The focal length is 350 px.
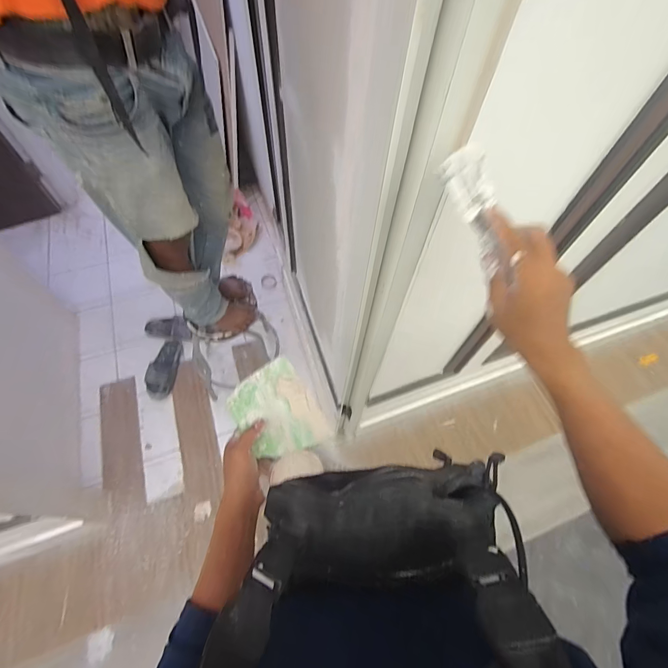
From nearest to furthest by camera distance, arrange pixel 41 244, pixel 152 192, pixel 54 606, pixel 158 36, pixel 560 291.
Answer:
pixel 560 291 → pixel 158 36 → pixel 152 192 → pixel 54 606 → pixel 41 244

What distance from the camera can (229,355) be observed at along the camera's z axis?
5.852ft

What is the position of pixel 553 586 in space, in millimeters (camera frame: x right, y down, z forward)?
(829, 954, 1319)

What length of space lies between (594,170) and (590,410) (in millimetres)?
393

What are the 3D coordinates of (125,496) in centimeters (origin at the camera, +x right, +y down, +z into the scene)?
(-84.2, 65.5, 141.1)

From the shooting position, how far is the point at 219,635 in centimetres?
23.8

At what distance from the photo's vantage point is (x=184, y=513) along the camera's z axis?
1431 mm

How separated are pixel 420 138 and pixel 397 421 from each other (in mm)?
1340

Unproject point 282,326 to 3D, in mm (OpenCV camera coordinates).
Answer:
(-271, -39, 1836)

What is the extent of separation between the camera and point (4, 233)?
196.3 centimetres

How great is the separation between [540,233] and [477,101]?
0.15 metres

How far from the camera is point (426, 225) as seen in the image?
49.5cm

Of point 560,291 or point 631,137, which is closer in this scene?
point 560,291

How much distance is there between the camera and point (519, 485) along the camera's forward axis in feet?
4.87

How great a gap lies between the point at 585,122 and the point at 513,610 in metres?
0.59

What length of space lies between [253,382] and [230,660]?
1.290 feet

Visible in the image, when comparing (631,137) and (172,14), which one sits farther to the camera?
(172,14)

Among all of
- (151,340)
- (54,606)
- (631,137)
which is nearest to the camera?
(631,137)

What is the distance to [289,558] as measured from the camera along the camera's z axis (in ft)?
0.97

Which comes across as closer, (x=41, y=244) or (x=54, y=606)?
(x=54, y=606)

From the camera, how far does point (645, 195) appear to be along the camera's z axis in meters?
0.65

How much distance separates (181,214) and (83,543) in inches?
53.25

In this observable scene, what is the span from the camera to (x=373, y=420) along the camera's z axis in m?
1.35
